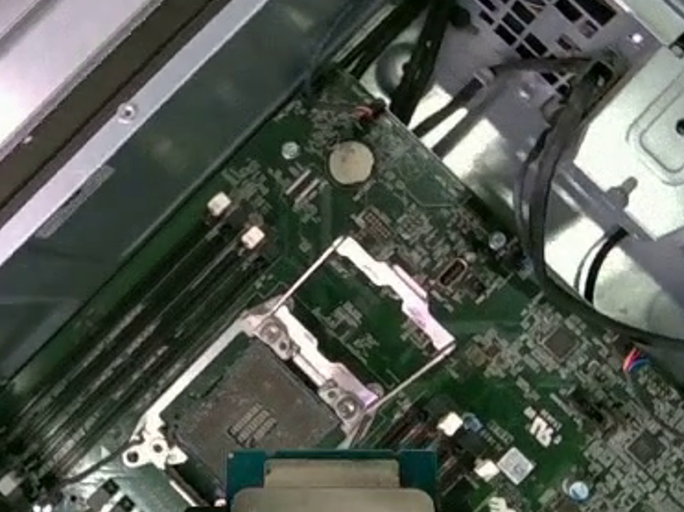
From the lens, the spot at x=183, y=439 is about 0.316 m away.
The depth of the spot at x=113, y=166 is 0.219 m.
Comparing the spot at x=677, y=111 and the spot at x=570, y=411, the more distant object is the spot at x=570, y=411.
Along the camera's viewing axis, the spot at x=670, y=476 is 0.332 m out.
